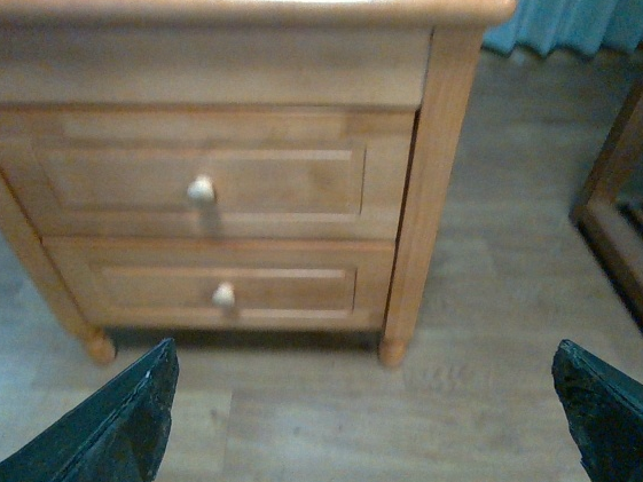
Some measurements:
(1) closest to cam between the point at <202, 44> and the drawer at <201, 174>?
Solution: the point at <202, 44>
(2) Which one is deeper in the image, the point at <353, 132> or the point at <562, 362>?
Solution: the point at <353, 132>
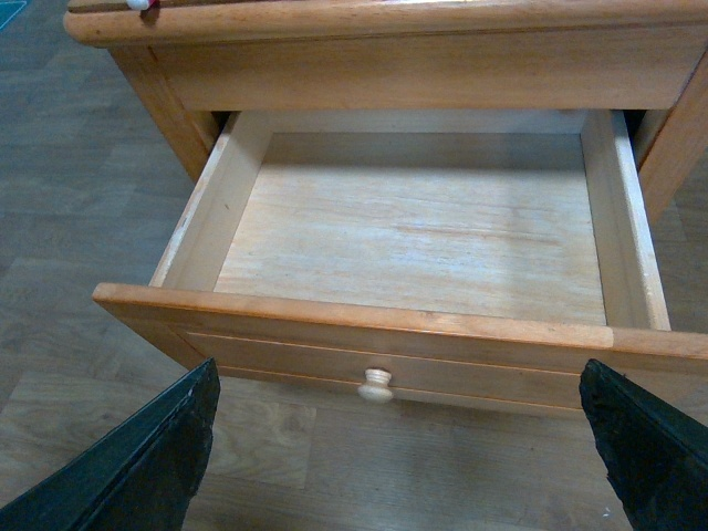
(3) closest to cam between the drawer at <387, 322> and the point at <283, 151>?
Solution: the drawer at <387, 322>
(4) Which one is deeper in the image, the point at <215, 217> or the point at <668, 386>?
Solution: the point at <215, 217>
